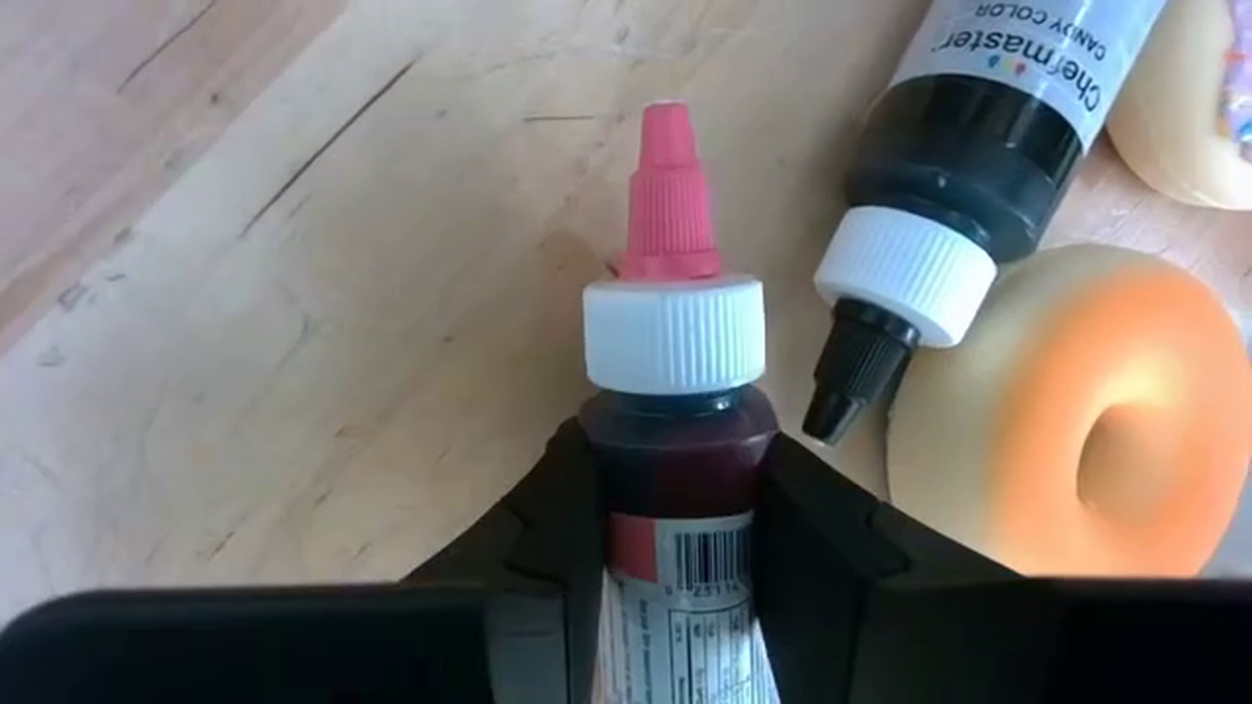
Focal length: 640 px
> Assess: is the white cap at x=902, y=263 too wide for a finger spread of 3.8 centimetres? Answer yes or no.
no
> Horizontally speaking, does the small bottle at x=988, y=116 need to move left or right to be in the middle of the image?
left
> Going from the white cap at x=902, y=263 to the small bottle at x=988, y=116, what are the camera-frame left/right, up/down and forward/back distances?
right by 1.2 centimetres, up by 2.2 centimetres and back by 0.3 centimetres
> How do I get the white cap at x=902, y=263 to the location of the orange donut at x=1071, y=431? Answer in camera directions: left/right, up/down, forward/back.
right by 3.7 centimetres, down by 2.9 centimetres and forward by 1.3 centimetres
